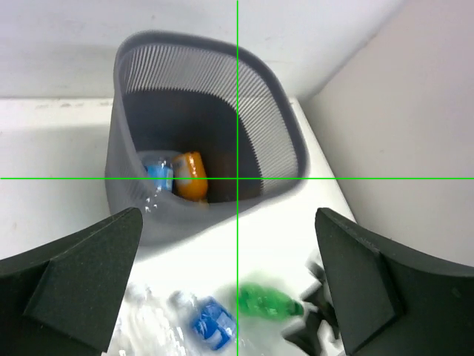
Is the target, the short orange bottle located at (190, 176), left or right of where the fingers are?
left
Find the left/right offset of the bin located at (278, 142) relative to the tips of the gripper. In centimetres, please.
6.8cm right
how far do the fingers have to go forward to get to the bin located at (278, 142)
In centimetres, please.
25.6cm
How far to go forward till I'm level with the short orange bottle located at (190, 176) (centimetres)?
29.9cm
